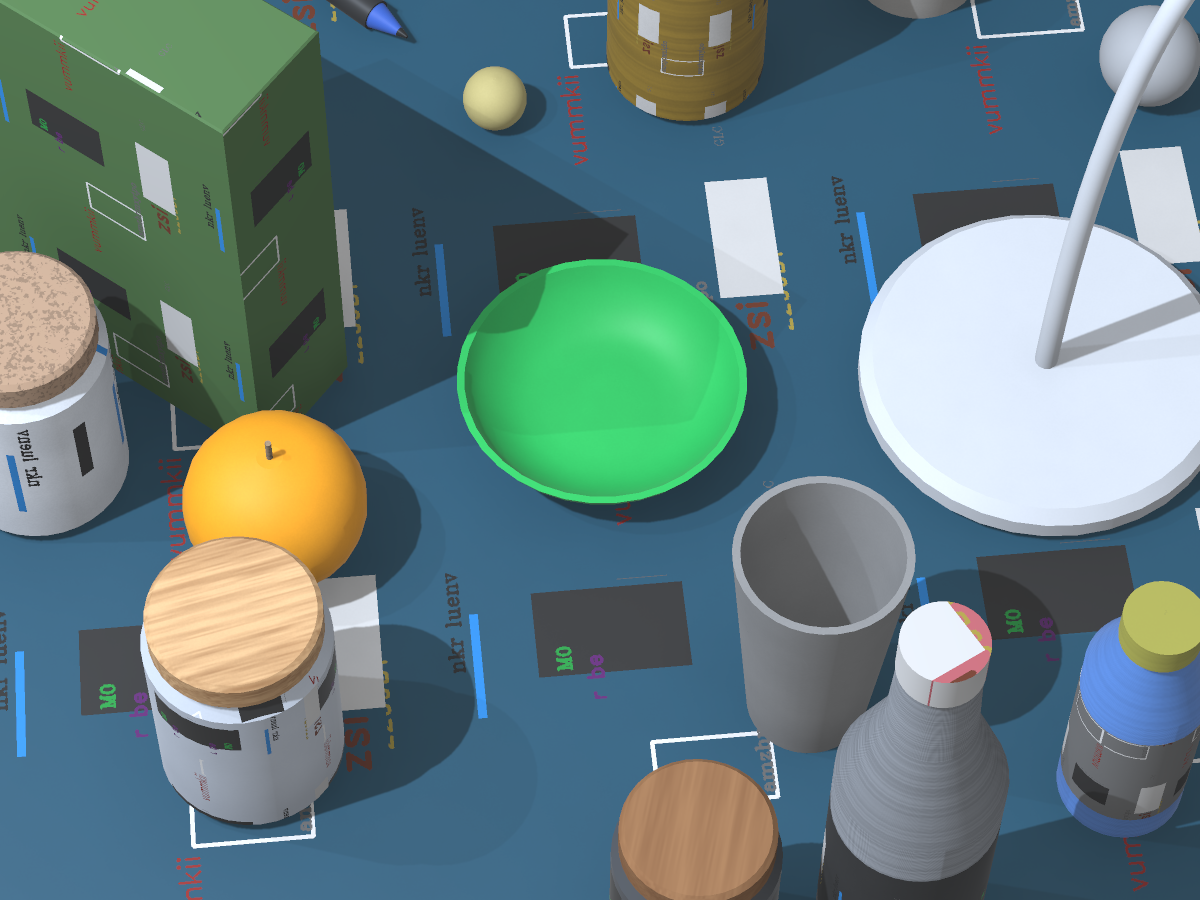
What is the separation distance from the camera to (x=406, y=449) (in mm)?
1523

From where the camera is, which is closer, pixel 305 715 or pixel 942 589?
pixel 305 715

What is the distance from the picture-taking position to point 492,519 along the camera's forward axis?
150.6 centimetres

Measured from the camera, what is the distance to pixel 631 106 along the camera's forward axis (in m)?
1.614

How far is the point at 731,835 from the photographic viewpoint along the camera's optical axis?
4.327ft

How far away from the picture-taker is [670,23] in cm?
154.8

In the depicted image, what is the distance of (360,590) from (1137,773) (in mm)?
315

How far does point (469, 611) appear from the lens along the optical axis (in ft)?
4.867

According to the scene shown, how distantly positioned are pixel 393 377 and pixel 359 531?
0.098 meters

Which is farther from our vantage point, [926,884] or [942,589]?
[942,589]

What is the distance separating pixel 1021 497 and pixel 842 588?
0.330ft

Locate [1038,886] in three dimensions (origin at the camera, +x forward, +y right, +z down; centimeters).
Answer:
(142.4, 16.5, 16.4)

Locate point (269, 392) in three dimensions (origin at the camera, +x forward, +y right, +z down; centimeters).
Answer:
(148.6, -13.0, -2.3)

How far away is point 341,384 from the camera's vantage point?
1.539 metres

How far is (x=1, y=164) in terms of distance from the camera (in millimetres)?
1462

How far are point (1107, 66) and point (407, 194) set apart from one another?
300 mm

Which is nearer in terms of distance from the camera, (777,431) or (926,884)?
(926,884)
